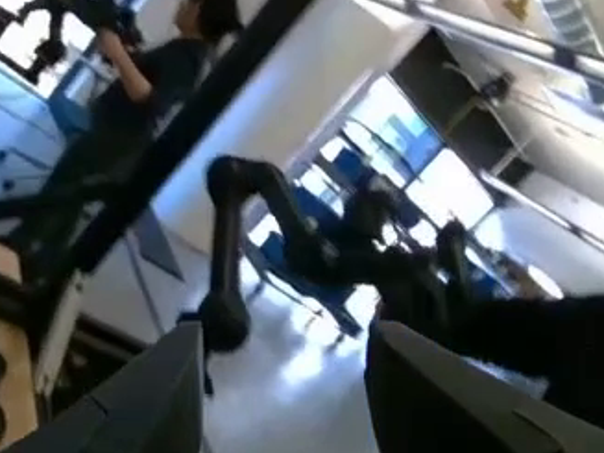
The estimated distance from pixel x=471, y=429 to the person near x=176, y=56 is 2388 mm.
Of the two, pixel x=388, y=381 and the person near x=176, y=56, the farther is the person near x=176, y=56.
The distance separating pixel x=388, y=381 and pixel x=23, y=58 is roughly 2358 mm.
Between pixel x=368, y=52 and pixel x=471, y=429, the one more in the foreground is pixel x=471, y=429.
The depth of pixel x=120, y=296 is 3258 mm.
